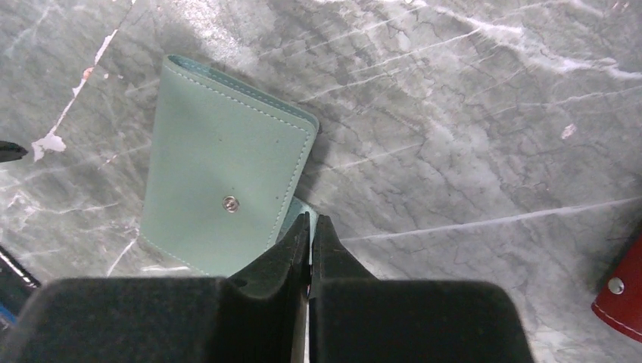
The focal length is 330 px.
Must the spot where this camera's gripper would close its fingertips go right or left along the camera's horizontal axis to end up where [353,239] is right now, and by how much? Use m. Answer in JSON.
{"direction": "right", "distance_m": 0.020}

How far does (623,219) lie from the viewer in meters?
0.132

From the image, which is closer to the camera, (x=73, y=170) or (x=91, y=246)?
(x=73, y=170)

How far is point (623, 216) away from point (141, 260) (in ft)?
0.858

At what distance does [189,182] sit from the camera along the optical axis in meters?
0.159

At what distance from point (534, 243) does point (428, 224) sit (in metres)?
0.046

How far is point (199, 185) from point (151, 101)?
54 millimetres

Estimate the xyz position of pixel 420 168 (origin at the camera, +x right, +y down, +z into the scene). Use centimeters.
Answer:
(4.2, -0.5, 14.6)

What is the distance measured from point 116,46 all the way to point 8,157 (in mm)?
73

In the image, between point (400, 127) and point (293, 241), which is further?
point (400, 127)

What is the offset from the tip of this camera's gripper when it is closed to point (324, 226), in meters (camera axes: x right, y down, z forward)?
(0.005, -0.001, -0.025)

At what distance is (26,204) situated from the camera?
0.748 ft

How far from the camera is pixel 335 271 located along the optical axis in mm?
81

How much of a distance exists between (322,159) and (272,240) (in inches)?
1.85

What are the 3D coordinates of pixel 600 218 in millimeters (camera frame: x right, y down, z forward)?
(113, 16, 134)

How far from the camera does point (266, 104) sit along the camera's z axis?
13.5cm

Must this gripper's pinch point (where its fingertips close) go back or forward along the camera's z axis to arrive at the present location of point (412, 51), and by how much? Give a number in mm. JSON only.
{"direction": "back", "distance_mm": 20}

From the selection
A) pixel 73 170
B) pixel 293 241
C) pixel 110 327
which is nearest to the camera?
pixel 110 327

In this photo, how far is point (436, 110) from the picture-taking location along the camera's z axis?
0.135m

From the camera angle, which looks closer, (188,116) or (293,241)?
(293,241)

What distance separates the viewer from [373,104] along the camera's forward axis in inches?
5.55

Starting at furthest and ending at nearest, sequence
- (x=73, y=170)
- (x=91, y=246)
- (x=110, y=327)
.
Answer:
(x=91, y=246)
(x=73, y=170)
(x=110, y=327)

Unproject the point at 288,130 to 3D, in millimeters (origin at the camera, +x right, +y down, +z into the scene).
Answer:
(-16, -21, 137)

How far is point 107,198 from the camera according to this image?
8.05 inches

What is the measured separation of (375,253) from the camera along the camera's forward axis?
0.169m

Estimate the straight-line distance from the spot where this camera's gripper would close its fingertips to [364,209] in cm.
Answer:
2.7

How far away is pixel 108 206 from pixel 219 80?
0.124 meters
